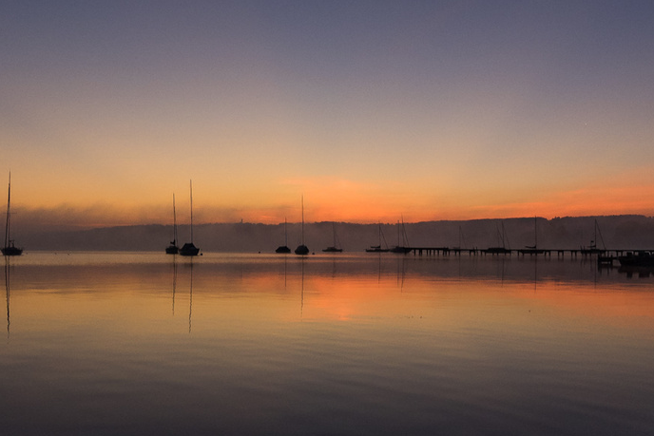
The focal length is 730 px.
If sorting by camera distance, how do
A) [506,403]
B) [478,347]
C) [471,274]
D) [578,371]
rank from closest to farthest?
[506,403]
[578,371]
[478,347]
[471,274]

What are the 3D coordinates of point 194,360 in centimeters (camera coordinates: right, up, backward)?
(-325, -348, -1810)

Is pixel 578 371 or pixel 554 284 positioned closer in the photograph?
pixel 578 371

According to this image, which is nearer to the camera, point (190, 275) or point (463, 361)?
point (463, 361)

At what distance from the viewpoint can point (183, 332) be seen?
76.3ft

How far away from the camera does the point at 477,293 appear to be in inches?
1658

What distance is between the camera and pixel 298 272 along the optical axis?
7587 centimetres

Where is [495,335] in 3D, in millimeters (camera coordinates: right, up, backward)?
(5213, -3648, -23129)

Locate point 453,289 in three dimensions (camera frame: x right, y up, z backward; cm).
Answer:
(802, -452, -4712)

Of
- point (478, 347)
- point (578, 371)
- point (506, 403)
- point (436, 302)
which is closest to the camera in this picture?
point (506, 403)

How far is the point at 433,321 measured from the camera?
27.2 metres

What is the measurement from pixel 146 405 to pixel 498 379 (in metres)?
7.43

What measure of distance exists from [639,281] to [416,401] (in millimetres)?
52178

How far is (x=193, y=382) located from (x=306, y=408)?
3.28 metres

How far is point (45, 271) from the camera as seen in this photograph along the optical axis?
70058 mm

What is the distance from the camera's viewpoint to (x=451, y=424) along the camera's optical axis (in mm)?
12209

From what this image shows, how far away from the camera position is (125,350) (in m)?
19.5

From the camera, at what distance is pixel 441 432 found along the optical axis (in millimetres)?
11678

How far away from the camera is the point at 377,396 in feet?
46.9

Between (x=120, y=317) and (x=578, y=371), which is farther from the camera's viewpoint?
(x=120, y=317)

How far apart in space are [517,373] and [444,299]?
21.2 meters

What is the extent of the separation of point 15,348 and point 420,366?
10.8 m

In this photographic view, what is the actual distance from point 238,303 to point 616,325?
1649 centimetres
